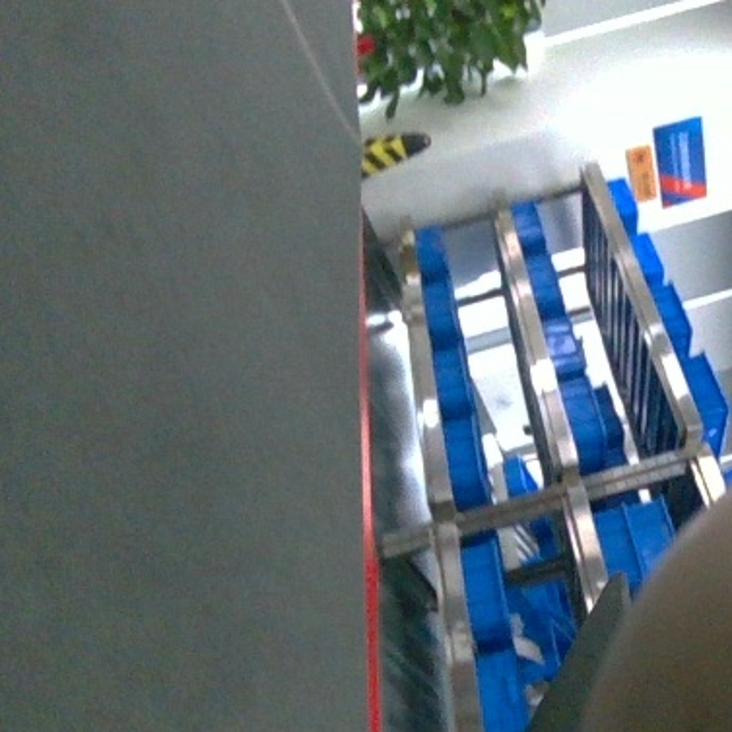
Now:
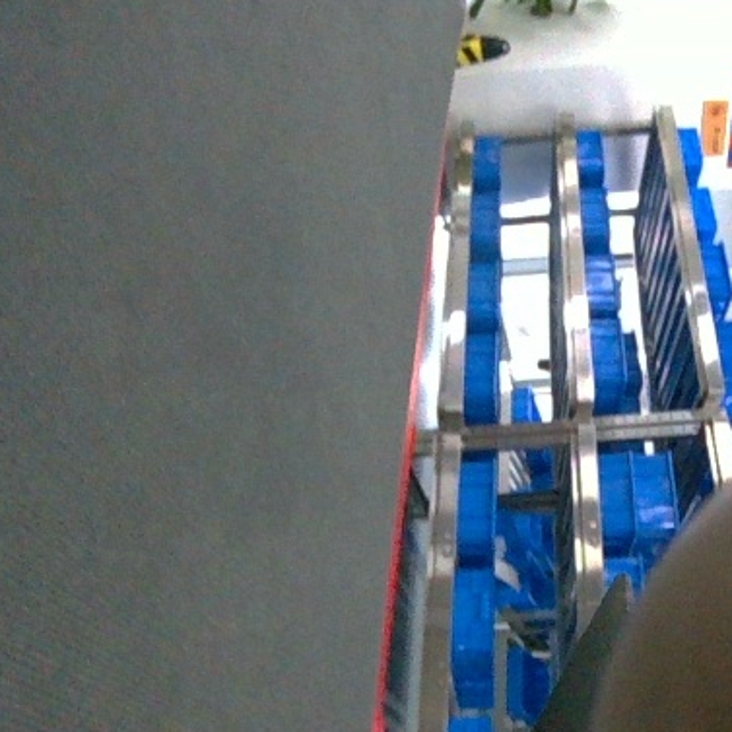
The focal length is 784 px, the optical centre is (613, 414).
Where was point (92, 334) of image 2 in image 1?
[10, 607]
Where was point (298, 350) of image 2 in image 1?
[228, 537]
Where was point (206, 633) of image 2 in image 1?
out of view
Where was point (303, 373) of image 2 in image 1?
[238, 556]
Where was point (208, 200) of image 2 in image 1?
[110, 440]
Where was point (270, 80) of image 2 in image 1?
[158, 303]
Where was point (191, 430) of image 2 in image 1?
[126, 653]
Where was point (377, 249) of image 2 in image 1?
[301, 408]
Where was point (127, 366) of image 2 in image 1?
[50, 621]
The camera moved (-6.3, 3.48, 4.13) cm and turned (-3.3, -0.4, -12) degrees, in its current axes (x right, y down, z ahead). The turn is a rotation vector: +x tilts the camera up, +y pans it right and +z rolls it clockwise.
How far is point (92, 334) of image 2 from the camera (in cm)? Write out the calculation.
Match in image 1: (10, 607)
Lens distortion: small
Without the rotation = (10, 607) rotated by (3.3, 0.4, 12) degrees = (1, 433)
Shift in y = 433 - 334 = 99 px
Pixels from centre = 433 - 414 = 19 px
Depth = (focal length * move down - pixels from centre * move ahead) / shift = (784 * 3.48 - 19 * 4.13) / 99 = (2728.32 - 78.47) / 99 = 2649.85 / 99 = 26.8 cm
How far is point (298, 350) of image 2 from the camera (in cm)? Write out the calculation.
Match in image 1: (228, 537)
Lens distortion: small
Without the rotation = (228, 537) rotated by (3.3, 0.4, 12) degrees = (224, 410)
Shift in x = 224 - 298 = -74 px
Pixels from centre = 224 - 613 = -389 px
Depth = (focal length * move right - pixels from centre * move ahead) / shift = (784 * (-6.3) - (-389) * 4.13) / (-74) = (-4939.2 - (-1606.57)) / (-74) = -3332.63 / (-74) = 45.0 cm
